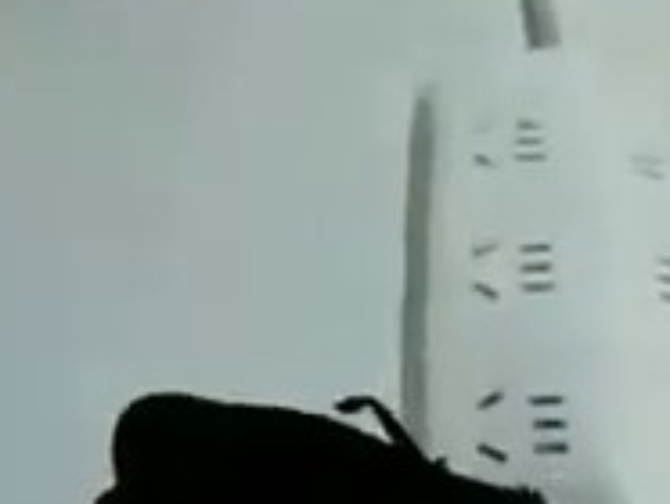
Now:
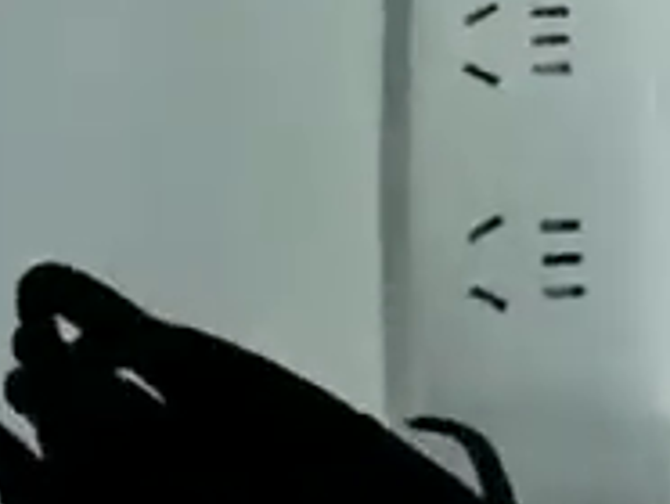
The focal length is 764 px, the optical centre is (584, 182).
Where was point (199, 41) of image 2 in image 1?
[257, 261]
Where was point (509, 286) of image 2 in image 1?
[508, 444]
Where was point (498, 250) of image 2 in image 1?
[499, 417]
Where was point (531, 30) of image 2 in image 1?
[521, 260]
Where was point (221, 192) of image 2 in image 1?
[271, 377]
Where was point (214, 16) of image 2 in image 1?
[269, 243]
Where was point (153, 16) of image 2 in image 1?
[219, 237]
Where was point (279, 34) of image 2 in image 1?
[321, 262]
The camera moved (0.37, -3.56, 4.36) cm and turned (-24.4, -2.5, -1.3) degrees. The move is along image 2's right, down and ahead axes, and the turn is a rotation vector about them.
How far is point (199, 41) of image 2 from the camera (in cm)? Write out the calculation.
Match in image 1: (257, 261)
Lens distortion: too large to triangulate
Depth by eye ≈ 16.3 cm
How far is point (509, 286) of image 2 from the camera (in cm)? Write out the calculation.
Match in image 1: (508, 444)
Lens distortion: too large to triangulate
Depth by eye ≈ 14.4 cm
